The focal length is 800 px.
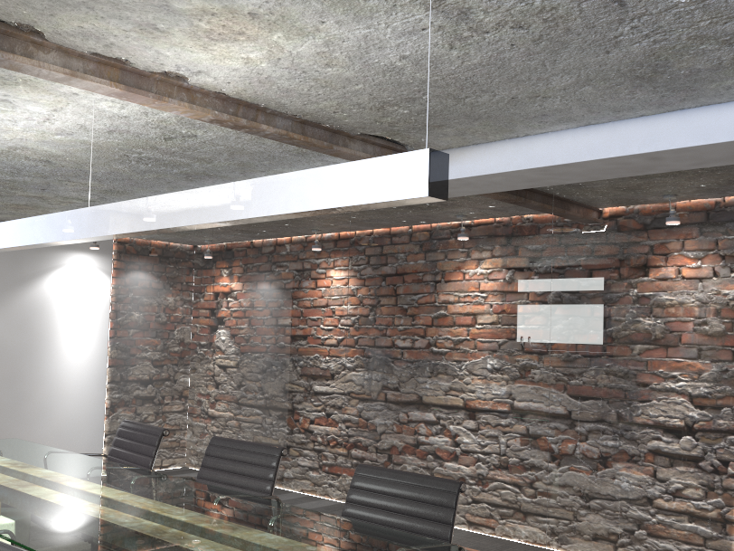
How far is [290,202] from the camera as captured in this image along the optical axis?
216cm

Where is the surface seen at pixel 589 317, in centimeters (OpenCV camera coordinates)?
(112, 21, 403)

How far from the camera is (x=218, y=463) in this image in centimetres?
350

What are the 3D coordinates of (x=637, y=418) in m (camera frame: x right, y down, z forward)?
(1.30, 0.68, 3.81)

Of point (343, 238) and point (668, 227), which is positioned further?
point (343, 238)

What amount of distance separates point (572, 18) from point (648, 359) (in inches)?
84.9

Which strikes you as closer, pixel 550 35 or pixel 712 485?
pixel 550 35

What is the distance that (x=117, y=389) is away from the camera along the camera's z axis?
6994 mm

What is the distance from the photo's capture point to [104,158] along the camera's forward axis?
4025 millimetres

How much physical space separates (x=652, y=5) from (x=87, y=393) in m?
6.14

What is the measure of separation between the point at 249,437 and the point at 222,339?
779 mm

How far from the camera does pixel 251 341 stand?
5812mm

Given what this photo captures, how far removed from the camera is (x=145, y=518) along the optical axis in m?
2.51

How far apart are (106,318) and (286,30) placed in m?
5.44

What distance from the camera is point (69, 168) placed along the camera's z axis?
14.1 ft

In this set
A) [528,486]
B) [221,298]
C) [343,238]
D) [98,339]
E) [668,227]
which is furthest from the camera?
[98,339]

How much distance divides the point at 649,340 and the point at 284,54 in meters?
2.31

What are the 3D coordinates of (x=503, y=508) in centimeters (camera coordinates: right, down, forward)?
(73, 125, 428)

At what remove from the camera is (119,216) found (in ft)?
9.05

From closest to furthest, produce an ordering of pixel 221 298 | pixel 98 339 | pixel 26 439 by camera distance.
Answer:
pixel 221 298, pixel 26 439, pixel 98 339

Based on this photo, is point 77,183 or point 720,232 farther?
point 77,183

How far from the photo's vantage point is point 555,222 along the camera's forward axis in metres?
4.20

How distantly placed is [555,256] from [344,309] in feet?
5.08
